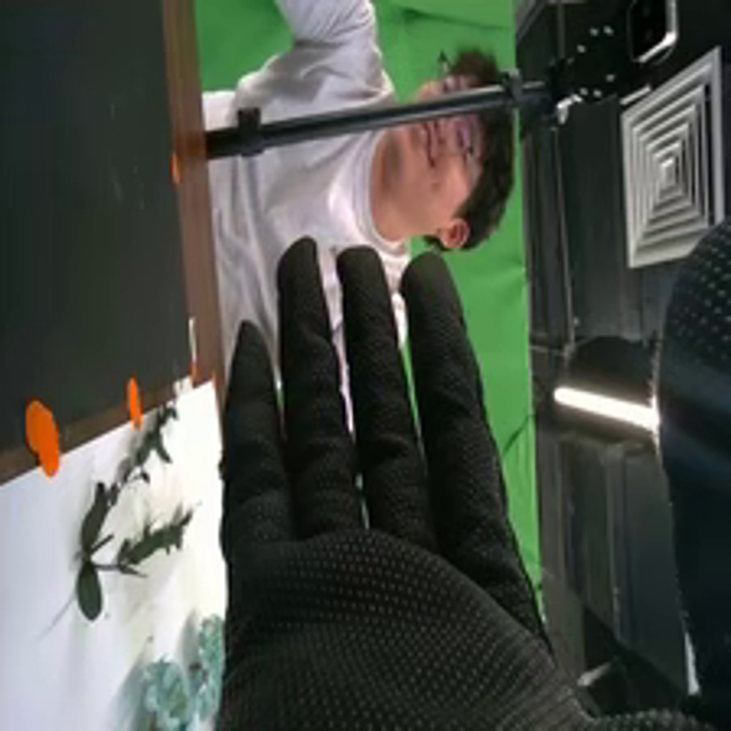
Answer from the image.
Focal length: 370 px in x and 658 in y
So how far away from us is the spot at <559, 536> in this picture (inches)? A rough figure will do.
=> 73 in
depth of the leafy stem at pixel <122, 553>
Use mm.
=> 216 mm
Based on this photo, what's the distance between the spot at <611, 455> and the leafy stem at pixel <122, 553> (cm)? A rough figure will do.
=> 185 cm
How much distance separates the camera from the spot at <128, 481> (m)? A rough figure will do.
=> 0.23 m
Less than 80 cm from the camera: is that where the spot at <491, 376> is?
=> no
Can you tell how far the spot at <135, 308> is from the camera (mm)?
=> 252 mm
